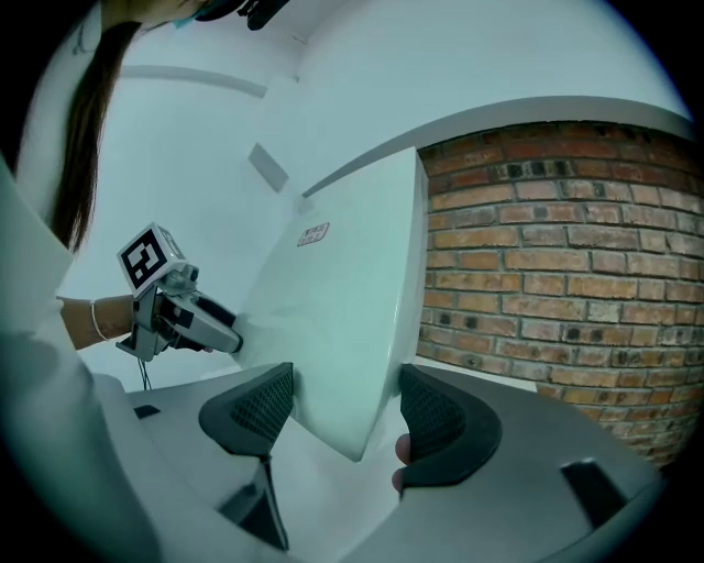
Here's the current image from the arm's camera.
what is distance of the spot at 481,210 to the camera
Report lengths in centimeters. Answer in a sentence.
The camera sees the spot at 481,210 at a depth of 36.0 cm.
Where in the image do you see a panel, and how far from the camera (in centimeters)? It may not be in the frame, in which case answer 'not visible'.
330,319, 10.2 cm
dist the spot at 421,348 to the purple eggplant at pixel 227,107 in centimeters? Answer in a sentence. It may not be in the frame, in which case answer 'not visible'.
not visible
